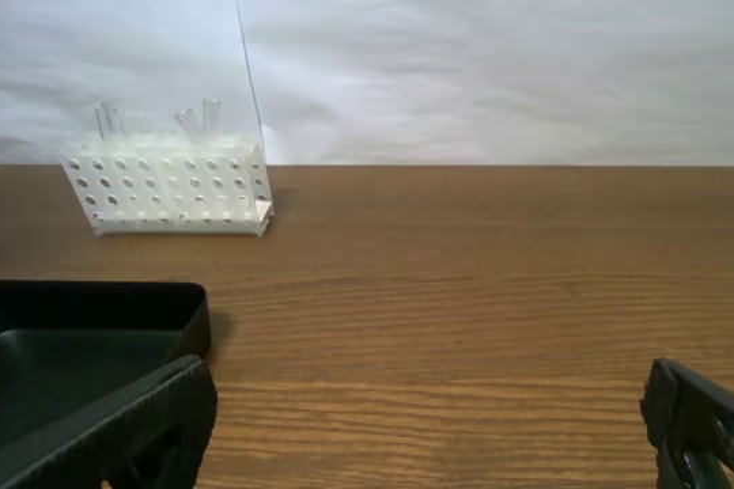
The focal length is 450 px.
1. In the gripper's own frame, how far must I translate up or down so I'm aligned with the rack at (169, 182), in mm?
The TCP, moving up or down in the gripper's frame to center on the rack at (169, 182), needs to go 74 mm down.
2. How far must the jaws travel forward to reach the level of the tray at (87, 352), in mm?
The fingertips would draw even with the tray at (87, 352) after a forward move of 173 mm.
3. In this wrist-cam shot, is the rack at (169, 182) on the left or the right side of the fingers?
For alignment with the rack at (169, 182), the direction of travel is left.
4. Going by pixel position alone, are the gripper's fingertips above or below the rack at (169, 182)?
The gripper's fingertips appear below the rack at (169, 182) in the picture.
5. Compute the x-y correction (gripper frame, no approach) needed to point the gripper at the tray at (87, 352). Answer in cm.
In the tool frame, pointing the fingers straight at the tray at (87, 352) calls for a shift of 25.5 cm to the left and 14.9 cm down.
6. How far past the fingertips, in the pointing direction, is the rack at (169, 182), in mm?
The gripper's remaining advance to be level with the rack at (169, 182) is 333 mm.
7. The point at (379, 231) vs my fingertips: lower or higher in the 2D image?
In the 2D image, the point at (379, 231) appears higher than the fingertips.
